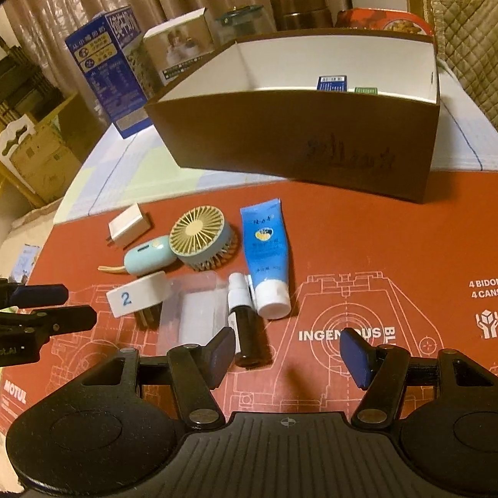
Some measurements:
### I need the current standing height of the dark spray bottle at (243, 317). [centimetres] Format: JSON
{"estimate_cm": 2.5}

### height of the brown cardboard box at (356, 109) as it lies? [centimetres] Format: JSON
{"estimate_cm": 11.9}

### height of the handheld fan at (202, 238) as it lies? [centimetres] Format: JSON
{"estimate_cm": 3.2}

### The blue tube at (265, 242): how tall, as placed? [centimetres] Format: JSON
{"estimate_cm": 2.7}

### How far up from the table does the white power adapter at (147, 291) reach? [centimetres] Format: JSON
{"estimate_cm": 4.8}

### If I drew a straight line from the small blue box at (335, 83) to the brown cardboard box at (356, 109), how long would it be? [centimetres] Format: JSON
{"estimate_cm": 14.8}

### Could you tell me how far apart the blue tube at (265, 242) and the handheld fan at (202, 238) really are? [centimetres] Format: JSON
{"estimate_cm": 6.1}

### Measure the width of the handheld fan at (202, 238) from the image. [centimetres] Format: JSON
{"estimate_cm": 5.9}

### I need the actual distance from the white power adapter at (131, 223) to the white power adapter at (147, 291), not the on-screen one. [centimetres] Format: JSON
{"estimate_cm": 13.5}

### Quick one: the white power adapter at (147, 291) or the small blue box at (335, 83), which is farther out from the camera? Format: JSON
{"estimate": "small blue box"}

